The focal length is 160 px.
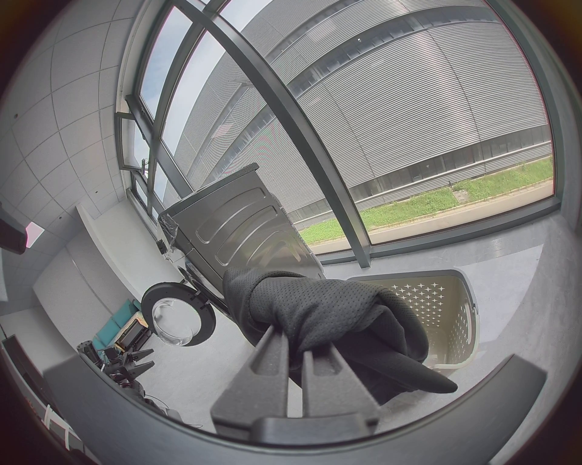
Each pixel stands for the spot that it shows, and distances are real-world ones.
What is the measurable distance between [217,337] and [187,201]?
4.198ft

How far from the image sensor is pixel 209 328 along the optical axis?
774mm

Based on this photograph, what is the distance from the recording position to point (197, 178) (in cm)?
148.4

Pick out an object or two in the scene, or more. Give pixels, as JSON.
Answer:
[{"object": "black garment", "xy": [328, 314]}]

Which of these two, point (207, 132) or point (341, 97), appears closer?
point (341, 97)

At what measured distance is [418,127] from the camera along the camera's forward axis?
508mm

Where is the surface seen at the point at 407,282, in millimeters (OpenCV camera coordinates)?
(337, 147, 384)

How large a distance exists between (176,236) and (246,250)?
210 millimetres

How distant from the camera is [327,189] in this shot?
0.76 m

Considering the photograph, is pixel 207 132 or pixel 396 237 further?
pixel 207 132

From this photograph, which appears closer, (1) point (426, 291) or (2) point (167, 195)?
(1) point (426, 291)

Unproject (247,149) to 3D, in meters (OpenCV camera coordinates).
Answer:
(-0.305, -0.577, 1.002)

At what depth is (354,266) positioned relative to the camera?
3.316 feet

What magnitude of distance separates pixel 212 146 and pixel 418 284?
1554mm

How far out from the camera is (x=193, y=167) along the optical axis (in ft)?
4.64

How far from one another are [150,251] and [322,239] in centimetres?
425.2

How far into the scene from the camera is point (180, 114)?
3.484 ft

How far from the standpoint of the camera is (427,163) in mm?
579
